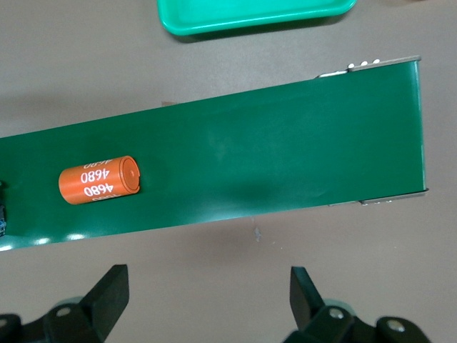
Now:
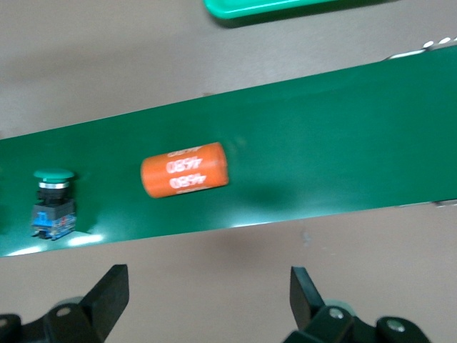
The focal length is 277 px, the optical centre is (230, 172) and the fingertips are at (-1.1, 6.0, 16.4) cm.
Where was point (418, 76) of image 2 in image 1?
[342, 93]
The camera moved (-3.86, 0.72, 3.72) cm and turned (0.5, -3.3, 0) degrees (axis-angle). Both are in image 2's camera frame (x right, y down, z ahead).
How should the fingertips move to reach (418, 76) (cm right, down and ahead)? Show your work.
In image 1: (342, 93)
Lens distortion: small
With the camera's turn undone = (342, 93) rotated by (-0.5, 3.3, 0) degrees = (361, 94)
Parallax in x = 361 − 418 = -57 px
Pixels from centre = 361 − 230 = 131 px
Depth = (focal length × move right − pixels from centre × move ahead) / parallax = (277 × (-3.86) − 131 × 3.72) / (-57) = (-1069.22 − 487.32) / (-57) = -1556.54 / (-57) = 27.3 cm
Right of the camera ≈ 18.7 cm
Down from the camera ≈ -9.6 cm
From the fingertips = (right, down, depth) − fingertips = (18.7, -9.6, 27.3) − (-1.1, 6.0, 16.4) = (19.8, -15.6, 10.9) cm
Is that point where the fingertips would close? no
